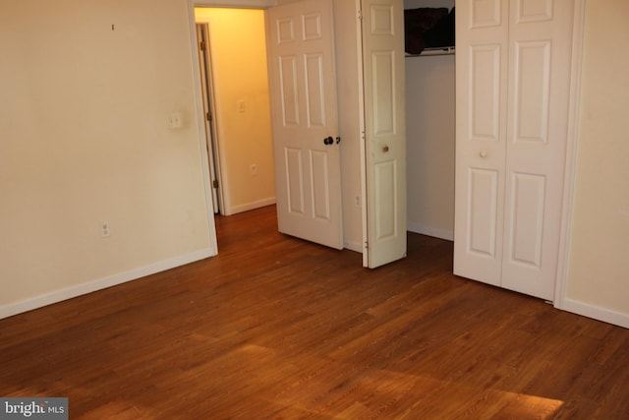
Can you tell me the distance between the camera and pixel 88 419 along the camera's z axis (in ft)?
8.80

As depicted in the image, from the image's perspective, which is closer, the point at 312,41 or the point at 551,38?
the point at 551,38

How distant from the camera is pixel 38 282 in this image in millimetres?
4000

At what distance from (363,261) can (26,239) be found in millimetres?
2508

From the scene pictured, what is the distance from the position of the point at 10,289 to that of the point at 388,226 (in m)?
2.82

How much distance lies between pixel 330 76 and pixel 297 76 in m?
0.39

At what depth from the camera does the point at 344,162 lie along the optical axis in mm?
4773

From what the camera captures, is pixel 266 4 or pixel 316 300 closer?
pixel 316 300

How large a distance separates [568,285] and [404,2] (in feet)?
9.17

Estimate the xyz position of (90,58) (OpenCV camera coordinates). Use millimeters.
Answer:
(-1631, -1104, 4031)

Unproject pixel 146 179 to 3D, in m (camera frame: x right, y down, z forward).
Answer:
(-1.35, -0.25, 4.46)

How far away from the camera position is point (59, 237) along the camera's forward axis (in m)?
4.05

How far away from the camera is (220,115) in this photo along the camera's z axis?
611cm

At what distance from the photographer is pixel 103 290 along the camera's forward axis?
4293 mm

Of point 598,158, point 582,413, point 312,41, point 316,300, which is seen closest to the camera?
point 582,413

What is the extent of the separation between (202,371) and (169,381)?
0.61ft

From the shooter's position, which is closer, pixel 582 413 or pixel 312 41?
pixel 582 413

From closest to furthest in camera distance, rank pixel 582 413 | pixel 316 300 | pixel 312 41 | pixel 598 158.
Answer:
pixel 582 413, pixel 598 158, pixel 316 300, pixel 312 41

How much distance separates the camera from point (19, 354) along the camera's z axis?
3365mm

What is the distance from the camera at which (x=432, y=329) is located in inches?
134

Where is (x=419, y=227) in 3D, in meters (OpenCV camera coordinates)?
(1.00, 0.17, 5.26)

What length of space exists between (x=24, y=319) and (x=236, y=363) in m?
1.74

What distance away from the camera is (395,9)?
4.14 m
